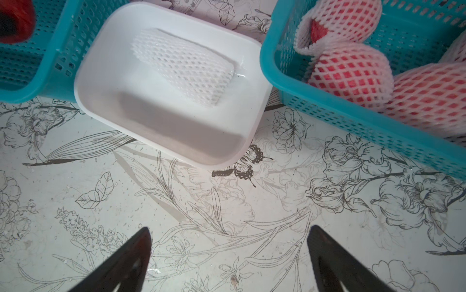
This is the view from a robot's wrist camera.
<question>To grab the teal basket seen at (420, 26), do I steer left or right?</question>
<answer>right</answer>
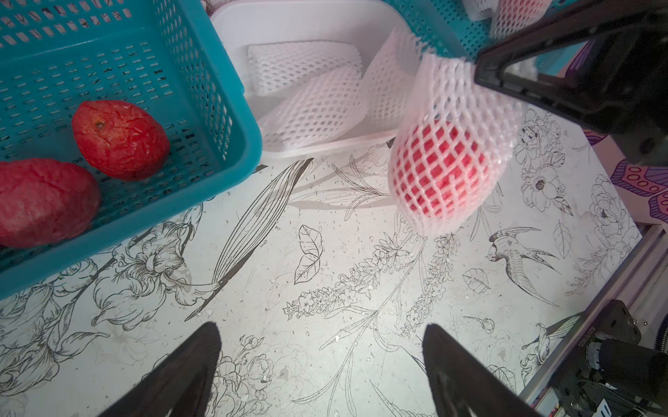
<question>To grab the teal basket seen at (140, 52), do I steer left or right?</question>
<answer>left</answer>
